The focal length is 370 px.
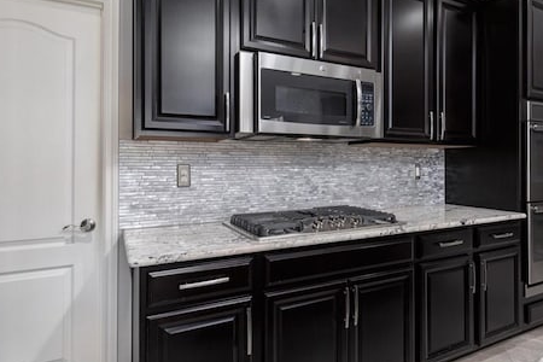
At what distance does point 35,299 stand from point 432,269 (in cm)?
211

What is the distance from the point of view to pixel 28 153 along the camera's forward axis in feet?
6.22

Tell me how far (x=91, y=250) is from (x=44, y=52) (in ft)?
3.39

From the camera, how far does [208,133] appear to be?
183cm

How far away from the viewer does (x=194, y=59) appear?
177 centimetres

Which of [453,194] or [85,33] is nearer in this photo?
[85,33]

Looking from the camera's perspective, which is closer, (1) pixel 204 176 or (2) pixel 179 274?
(2) pixel 179 274

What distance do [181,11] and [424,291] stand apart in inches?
78.3

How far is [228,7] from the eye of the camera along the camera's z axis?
5.94 ft

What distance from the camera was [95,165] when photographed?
6.70ft

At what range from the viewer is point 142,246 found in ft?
5.54

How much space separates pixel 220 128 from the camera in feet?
6.02

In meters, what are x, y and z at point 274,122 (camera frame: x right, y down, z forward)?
(0.02, -0.30, 1.88)

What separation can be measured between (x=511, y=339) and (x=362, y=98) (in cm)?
205

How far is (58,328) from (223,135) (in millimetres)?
1280

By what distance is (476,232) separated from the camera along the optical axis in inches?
93.4

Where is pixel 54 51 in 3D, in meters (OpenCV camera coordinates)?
(-1.09, -0.66, 1.92)

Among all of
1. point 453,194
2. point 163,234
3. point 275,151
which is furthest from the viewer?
point 453,194

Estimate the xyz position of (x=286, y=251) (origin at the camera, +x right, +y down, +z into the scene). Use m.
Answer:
(0.07, 0.33, 1.77)

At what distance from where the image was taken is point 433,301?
221 cm

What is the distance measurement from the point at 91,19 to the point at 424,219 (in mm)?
2249

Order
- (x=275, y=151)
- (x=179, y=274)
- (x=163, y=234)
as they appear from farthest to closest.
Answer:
(x=275, y=151) → (x=163, y=234) → (x=179, y=274)
